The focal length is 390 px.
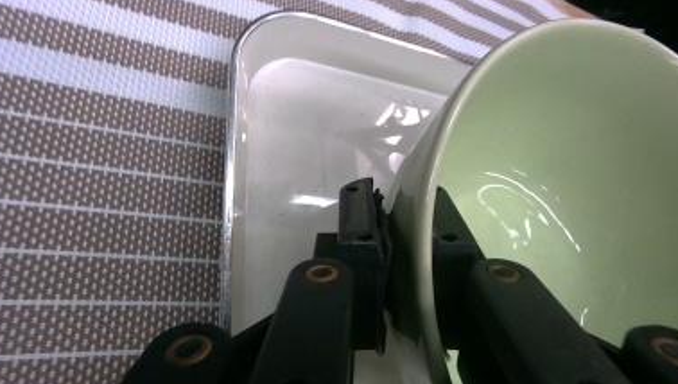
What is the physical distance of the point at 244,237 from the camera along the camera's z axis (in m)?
0.126

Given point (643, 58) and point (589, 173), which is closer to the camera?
point (643, 58)

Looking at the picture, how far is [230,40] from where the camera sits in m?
0.149

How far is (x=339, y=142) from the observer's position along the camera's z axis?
0.154m

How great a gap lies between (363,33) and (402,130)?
0.043 meters

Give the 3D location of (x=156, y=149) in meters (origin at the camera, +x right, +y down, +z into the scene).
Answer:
(-0.057, -0.013, 0.124)

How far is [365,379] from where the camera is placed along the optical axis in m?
0.127

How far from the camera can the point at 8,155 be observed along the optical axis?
0.352ft

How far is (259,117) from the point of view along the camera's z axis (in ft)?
0.467

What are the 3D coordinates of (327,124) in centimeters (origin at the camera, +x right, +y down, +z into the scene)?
(-0.4, -2.6, 15.4)

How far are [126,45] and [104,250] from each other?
0.068 metres

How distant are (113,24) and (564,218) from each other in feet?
0.564

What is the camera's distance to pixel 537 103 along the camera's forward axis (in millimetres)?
119

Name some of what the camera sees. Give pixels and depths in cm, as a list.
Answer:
- small white rectangular dish [278,146]: 14.2 cm

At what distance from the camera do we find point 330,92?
16.0 cm

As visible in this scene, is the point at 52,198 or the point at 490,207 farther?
the point at 490,207

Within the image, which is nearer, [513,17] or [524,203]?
[524,203]

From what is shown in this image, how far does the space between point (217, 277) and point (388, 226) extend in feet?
0.204
